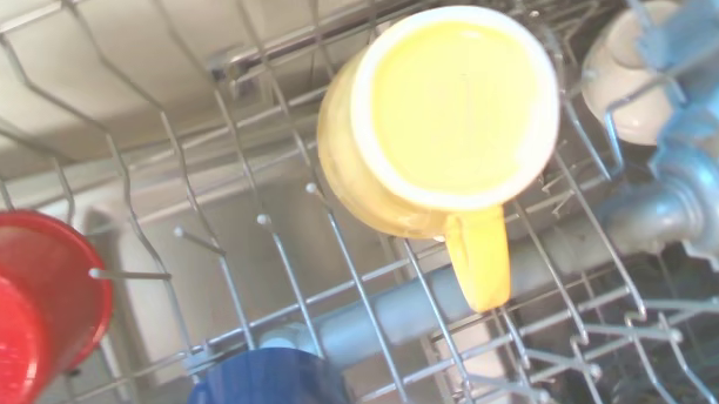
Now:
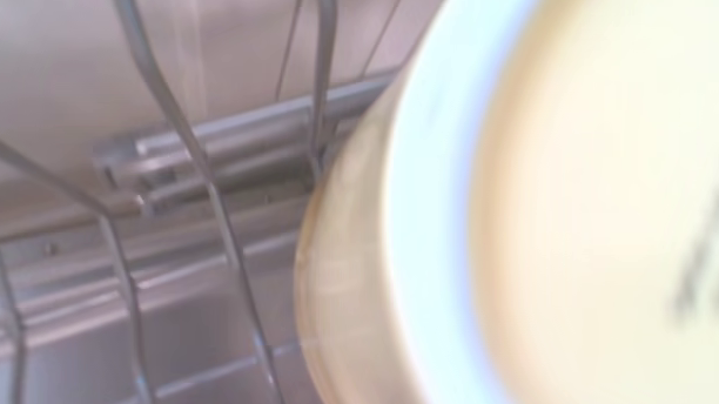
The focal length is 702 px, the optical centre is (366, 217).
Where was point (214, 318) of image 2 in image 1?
[282, 196]
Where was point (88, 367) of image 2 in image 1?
[201, 230]
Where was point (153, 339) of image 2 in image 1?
[242, 212]
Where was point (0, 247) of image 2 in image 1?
[135, 153]
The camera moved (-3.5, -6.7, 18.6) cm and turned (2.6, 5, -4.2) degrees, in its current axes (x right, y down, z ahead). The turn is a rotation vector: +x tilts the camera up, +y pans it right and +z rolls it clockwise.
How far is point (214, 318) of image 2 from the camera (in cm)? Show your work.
Match in image 1: (282, 196)
Lens distortion: small
Corrected for the turn = (282, 196) rotated by (-2.6, -5, 4.2) degrees = (220, 219)
Disparity in y = 219 − 318 = -99 px
Pixels from centre = 219 − 217 = 2 px
Depth = (focal length × move down − pixels from centre × move ahead) ÷ disparity = (702 × (-6.7) − 2 × 18.6) ÷ (-99) = (-4703.4 − 37.2) ÷ (-99) = -4740.6 ÷ (-99) = 47.9 cm
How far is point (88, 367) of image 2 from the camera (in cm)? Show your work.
Match in image 1: (201, 230)
Lens distortion: small
Corrected for the turn = (201, 230) rotated by (-2.6, -5, 4.2) degrees = (133, 248)
Disparity in y = 248 − 367 = -119 px
Pixels from centre = 248 − 217 = 31 px
Depth = (focal length × move down − pixels from centre × move ahead) ÷ disparity = (702 × (-6.7) − 31 × 18.6) ÷ (-119) = (-4703.4 − 576.6) ÷ (-119) = -5280 ÷ (-119) = 44.4 cm
